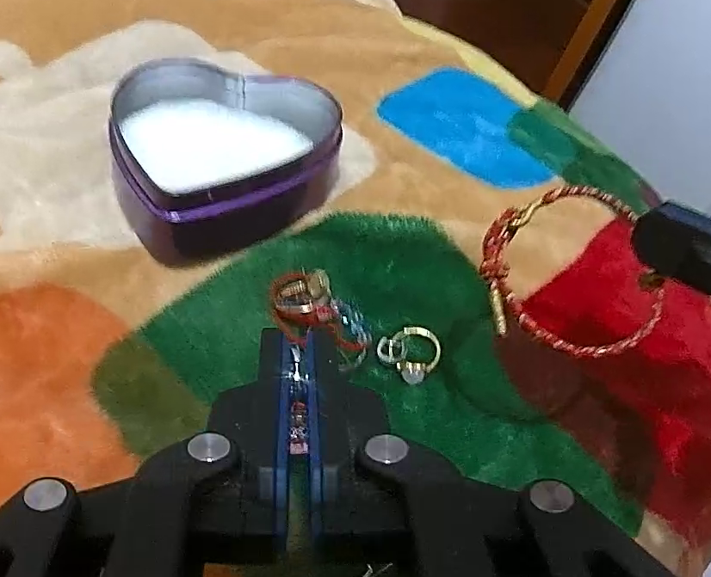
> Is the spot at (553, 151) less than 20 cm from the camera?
Nope.
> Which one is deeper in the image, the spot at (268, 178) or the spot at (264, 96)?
The spot at (264, 96).
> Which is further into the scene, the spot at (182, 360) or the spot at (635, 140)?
The spot at (635, 140).
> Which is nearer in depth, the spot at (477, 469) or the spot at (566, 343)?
The spot at (477, 469).
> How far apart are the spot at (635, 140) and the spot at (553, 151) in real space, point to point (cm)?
100.8 cm.
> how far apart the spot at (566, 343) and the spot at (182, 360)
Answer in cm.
14.9 cm.
